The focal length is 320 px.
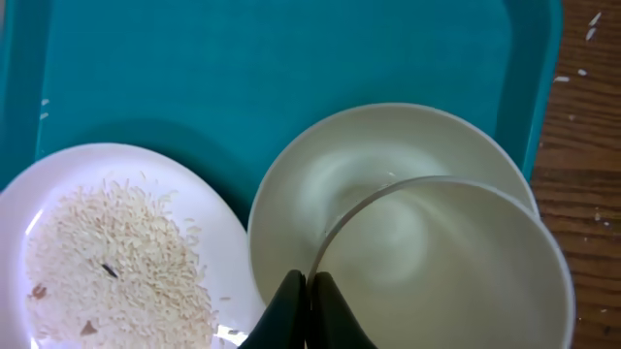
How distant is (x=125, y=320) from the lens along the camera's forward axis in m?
0.19

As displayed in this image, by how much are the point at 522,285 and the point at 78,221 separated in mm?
232

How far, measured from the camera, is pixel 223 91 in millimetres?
187

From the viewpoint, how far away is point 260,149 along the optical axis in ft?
0.61

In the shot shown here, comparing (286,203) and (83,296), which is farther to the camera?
(83,296)

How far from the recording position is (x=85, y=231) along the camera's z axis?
0.633 ft

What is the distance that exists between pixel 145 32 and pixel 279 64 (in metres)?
0.09

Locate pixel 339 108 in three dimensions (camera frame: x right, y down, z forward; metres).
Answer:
(0.018, -0.037, 0.179)

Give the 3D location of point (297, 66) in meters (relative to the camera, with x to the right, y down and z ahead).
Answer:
(-0.006, -0.062, 0.181)

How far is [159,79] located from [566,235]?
0.25 m

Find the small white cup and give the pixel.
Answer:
(447, 262)

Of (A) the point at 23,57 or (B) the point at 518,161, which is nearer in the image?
(B) the point at 518,161

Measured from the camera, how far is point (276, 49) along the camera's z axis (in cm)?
18.2

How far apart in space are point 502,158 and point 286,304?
4.33 inches

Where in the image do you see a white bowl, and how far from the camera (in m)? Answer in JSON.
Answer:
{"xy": [330, 184], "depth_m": 0.164}

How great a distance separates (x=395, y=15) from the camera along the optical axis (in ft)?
0.57

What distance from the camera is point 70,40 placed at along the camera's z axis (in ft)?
0.65

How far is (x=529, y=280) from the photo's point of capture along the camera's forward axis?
104mm
